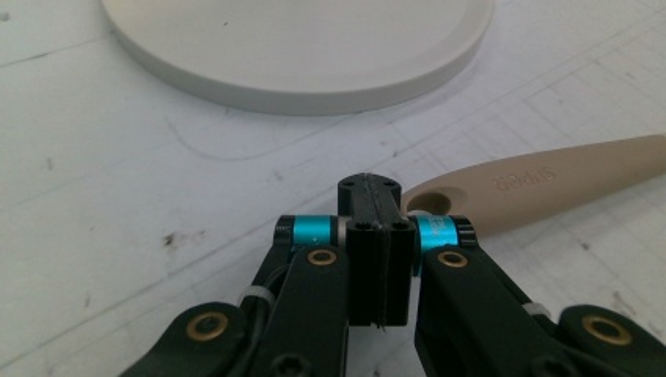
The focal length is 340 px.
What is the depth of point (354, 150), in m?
0.14
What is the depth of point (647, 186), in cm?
13.6
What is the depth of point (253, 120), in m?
0.14
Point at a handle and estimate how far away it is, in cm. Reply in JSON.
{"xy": [550, 184], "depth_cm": 11.8}
